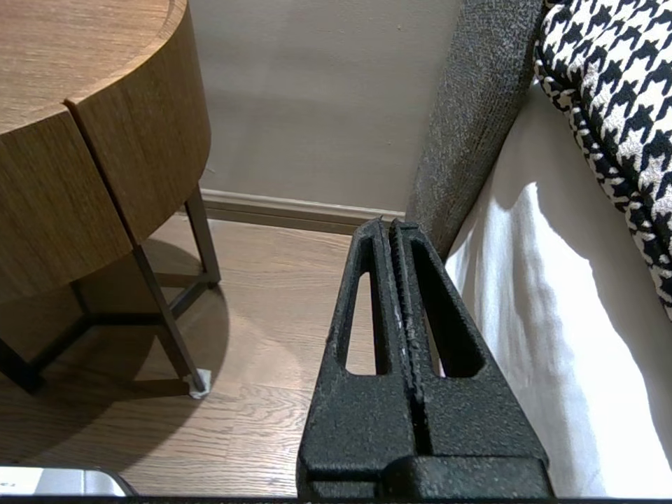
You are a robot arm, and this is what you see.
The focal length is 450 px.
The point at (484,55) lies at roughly 43.2cm from the camera.
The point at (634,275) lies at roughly 27.1cm from the camera.
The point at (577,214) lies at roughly 32.7cm from the camera.
